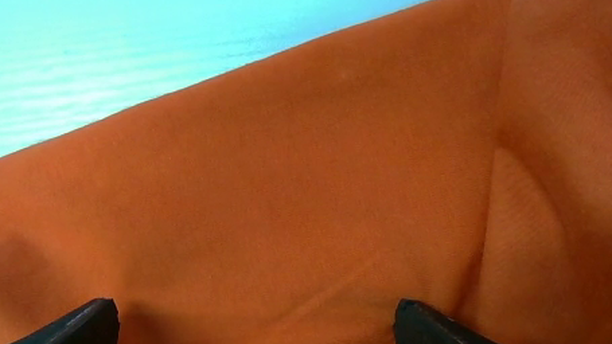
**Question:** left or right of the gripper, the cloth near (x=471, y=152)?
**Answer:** Right, I think.

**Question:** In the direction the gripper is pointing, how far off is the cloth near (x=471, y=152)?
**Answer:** 1.0 in from the fingertips.

